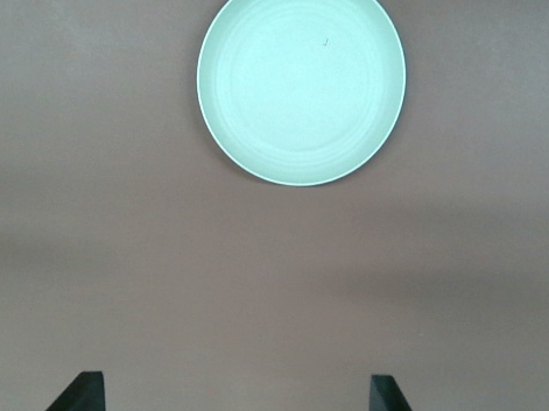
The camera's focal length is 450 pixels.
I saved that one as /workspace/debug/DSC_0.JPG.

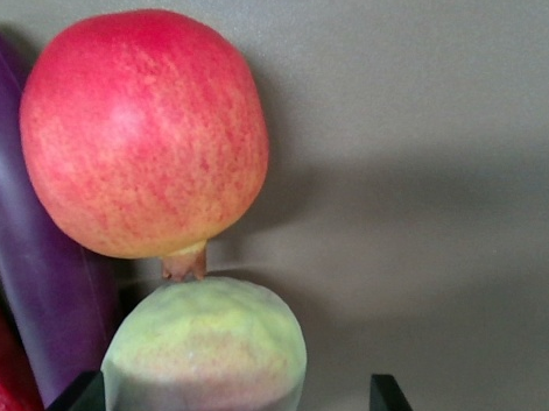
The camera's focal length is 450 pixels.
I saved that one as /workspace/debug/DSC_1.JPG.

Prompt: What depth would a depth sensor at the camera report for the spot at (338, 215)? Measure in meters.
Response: approx. 0.184 meters

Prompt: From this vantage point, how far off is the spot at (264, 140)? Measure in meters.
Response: approx. 0.143 meters

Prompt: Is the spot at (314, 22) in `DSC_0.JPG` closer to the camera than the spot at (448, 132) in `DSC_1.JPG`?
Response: no

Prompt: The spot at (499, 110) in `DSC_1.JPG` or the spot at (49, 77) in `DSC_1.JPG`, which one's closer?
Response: the spot at (49, 77) in `DSC_1.JPG`

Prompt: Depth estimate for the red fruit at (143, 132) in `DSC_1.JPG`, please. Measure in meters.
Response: approx. 0.113 meters

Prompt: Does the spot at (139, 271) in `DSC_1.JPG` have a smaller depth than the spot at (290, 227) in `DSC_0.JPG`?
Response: yes

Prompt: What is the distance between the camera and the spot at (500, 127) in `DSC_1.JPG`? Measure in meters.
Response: approx. 0.172 meters

